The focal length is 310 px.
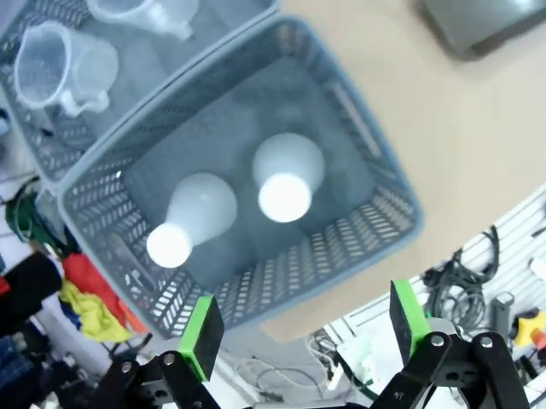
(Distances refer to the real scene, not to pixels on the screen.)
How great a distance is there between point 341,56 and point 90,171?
307mm

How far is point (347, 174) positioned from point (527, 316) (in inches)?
26.46

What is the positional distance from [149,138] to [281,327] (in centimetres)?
32.5

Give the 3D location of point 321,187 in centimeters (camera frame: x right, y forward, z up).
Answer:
(5.5, 37.3, 2.7)

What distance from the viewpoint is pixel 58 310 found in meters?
1.630

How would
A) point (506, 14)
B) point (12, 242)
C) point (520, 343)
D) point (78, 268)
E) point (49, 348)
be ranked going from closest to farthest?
point (506, 14)
point (520, 343)
point (78, 268)
point (12, 242)
point (49, 348)

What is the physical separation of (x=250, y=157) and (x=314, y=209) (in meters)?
0.101

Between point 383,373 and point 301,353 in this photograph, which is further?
point 301,353

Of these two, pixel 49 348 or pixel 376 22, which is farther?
pixel 49 348

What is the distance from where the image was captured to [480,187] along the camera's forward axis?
364mm

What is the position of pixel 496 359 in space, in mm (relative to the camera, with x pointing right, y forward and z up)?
(66, 67, -44)

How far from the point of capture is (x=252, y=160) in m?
0.370

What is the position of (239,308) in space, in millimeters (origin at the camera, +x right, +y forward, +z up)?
(-40, 326, -108)

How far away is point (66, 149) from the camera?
31.1 centimetres

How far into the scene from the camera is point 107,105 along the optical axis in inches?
13.09

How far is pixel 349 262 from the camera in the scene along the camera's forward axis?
0.281 metres

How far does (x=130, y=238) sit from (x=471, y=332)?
2.290ft

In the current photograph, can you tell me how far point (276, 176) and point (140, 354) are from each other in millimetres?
1831

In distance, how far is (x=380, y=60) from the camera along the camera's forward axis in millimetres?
329

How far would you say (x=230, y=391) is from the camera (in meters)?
1.555

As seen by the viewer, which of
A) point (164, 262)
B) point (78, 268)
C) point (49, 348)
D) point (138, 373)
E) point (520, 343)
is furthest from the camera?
point (49, 348)

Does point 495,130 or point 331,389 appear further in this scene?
point 331,389

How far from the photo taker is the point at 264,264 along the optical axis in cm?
39.4
